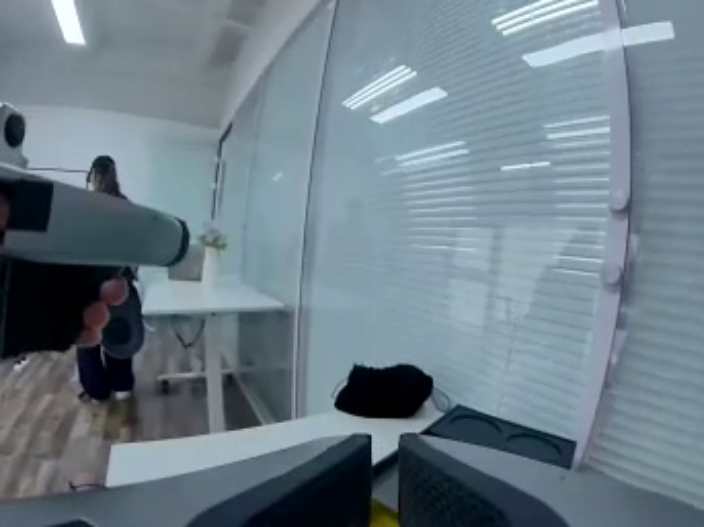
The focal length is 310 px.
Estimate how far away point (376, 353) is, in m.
0.852
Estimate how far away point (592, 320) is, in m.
0.434
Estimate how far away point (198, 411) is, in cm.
160.4
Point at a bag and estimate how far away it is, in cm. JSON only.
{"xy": [378, 390], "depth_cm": 60.3}
